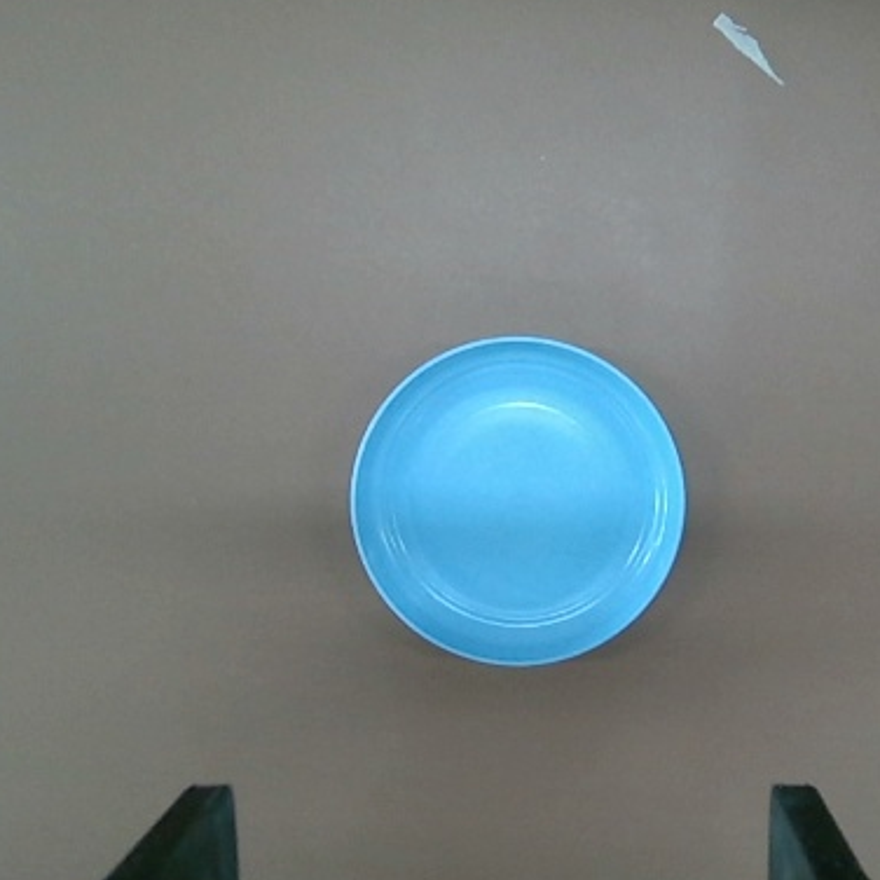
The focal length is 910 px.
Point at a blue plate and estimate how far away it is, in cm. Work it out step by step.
Location: (518, 497)
Endpoints: (400, 383), (635, 618)
Size in pixels = √((635 − 400)² + (618 − 383)²) = 332 px
Physical size ≈ 19.7 cm
Distance from the camera = focal length × physical size / size in pixels = 910 × 19.7 / 332 = 54.0 cm
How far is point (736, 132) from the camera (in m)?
0.536
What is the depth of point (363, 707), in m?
0.572
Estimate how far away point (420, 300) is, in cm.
54.3
